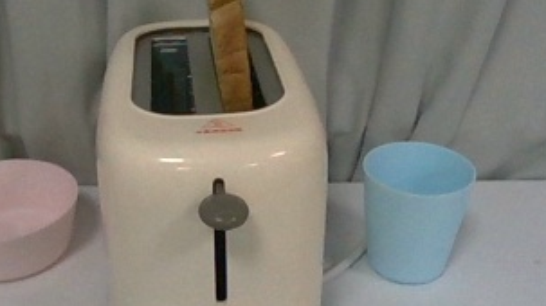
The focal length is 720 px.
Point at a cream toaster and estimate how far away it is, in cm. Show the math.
Location: (213, 195)
Endpoints: (100, 198), (325, 198)
Apparent size = 325 - 100 = 225 px
True size ≈ 12.1 cm
Depth = focal length * true size / apparent size = 720 * 12.1 / 225 = 38.7 cm
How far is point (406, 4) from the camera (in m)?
0.528
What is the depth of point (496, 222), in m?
0.583
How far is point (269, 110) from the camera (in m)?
0.398
